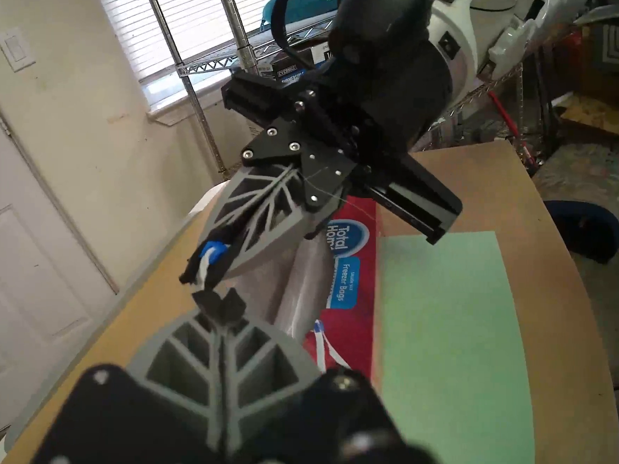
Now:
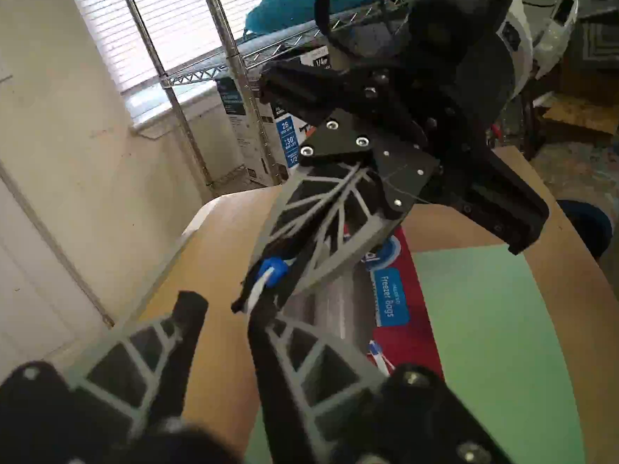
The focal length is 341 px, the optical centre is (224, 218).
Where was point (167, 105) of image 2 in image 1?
[184, 93]
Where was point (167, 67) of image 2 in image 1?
[184, 56]
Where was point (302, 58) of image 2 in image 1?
[312, 50]
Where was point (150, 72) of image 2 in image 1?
[167, 61]
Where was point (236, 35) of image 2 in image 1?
[252, 26]
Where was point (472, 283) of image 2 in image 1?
[443, 266]
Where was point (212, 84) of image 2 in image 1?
[227, 74]
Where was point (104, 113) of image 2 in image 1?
[122, 100]
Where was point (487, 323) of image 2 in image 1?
[450, 301]
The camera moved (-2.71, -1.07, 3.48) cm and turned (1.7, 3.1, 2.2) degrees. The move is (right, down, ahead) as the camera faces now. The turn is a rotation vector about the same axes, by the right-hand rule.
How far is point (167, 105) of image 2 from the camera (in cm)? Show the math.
In image 1: (184, 93)
Lens distortion: small
Without the rotation = (184, 93) rotated by (-1.7, -3.1, -2.2) degrees = (161, 105)
Parallax in x = 161 - 167 = -6 px, too small to triangulate
Estimated depth ≈ 110.4 cm
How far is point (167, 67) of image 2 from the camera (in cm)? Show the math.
In image 1: (184, 56)
Lens distortion: small
Without the rotation = (184, 56) rotated by (-1.7, -3.1, -2.2) degrees = (160, 69)
Parallax in x = 160 - 167 = -7 px, too small to triangulate
Estimated depth ≈ 115.1 cm
